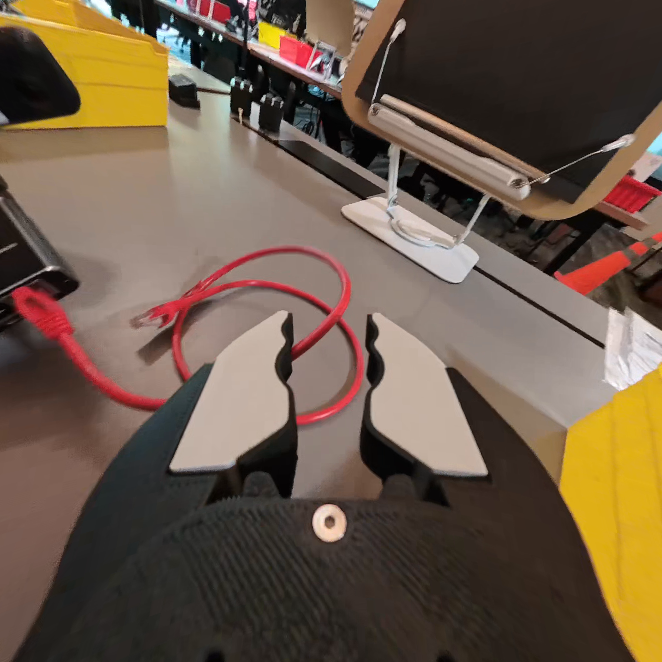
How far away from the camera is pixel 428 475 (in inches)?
2.49

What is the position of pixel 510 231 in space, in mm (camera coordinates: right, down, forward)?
(2096, -1168, 3250)

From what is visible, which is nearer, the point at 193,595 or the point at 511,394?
the point at 193,595

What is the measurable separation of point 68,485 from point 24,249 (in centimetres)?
12.1

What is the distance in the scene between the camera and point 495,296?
0.422 metres

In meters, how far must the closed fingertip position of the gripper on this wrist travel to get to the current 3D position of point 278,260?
0.196

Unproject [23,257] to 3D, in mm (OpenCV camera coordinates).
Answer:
(-154, -37, 139)

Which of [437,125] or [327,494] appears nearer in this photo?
[327,494]

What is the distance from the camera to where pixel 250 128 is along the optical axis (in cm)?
62.1

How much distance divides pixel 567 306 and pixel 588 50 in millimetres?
344

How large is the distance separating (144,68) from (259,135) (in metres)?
0.244

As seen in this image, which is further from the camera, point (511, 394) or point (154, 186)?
point (154, 186)

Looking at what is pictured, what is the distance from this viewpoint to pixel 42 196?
0.888 feet

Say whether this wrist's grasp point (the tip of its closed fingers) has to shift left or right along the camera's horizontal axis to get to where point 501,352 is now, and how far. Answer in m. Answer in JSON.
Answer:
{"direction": "right", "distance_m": 0.200}

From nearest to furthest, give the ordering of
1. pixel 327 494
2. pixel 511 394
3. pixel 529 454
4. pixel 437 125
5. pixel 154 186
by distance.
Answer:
1. pixel 529 454
2. pixel 327 494
3. pixel 511 394
4. pixel 437 125
5. pixel 154 186

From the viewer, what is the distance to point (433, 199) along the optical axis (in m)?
2.305

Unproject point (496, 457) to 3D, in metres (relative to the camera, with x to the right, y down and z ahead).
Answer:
(0.040, 0.030, 0.067)

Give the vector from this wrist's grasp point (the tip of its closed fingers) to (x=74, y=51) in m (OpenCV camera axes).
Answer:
(-0.305, -0.326, 0.185)

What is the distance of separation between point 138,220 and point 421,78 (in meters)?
0.356

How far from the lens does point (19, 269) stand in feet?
0.449

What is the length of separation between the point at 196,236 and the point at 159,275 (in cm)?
7.3

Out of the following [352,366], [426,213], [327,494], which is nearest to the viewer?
[327,494]

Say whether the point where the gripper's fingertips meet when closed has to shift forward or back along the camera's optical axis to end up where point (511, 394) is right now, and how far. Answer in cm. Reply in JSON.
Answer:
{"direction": "forward", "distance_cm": 13.7}

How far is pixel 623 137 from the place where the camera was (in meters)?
0.263

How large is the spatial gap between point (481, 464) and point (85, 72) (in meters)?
0.572

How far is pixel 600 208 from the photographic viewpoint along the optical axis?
1217 millimetres

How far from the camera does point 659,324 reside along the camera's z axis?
2688 mm
